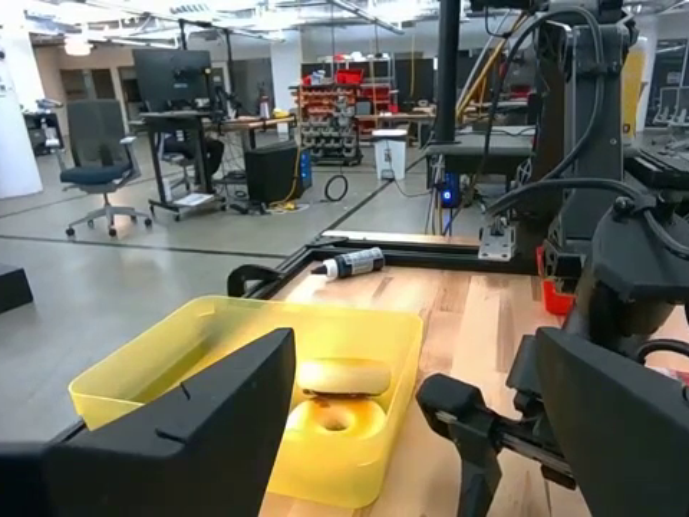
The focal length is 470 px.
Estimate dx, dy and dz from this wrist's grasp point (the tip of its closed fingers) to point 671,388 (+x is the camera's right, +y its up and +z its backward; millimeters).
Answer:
(34, 0, 39)

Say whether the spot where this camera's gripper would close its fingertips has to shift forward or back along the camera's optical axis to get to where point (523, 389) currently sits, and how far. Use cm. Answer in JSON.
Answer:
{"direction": "forward", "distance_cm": 17.0}

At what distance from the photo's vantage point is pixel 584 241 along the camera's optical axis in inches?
13.20

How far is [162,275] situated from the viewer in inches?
125.70

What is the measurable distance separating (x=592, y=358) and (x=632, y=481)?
21 millimetres

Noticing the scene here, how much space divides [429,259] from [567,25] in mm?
405

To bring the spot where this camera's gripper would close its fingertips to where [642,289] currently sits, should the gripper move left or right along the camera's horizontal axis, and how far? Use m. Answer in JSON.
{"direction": "right", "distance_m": 0.140}

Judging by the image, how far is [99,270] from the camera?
10.988ft

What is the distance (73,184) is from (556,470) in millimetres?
4168

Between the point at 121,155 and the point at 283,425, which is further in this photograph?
the point at 121,155

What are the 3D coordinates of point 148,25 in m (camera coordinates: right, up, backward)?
(-2.208, 2.641, -5.404)

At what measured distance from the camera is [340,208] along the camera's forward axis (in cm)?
460.7

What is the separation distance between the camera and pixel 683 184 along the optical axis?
0.92 metres

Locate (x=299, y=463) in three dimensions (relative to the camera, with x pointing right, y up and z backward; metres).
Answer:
(-0.030, -0.139, -0.317)

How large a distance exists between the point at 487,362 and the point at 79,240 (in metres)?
4.29

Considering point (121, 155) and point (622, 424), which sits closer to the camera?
point (622, 424)

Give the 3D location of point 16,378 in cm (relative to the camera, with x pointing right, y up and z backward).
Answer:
(-143.6, -52.7, -211.6)

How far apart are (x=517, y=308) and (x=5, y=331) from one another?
282.3 cm

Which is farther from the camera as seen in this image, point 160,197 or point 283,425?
point 160,197

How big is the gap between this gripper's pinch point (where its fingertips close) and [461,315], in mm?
496

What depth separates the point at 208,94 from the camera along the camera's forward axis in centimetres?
451.5

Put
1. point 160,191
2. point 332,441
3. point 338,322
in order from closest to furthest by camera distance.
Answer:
point 332,441, point 338,322, point 160,191

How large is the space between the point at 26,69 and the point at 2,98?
0.59 metres

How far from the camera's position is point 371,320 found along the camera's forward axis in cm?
45.5

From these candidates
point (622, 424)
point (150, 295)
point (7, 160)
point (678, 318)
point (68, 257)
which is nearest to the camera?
point (622, 424)

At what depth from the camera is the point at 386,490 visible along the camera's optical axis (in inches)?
13.04

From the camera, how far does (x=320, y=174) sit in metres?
5.90
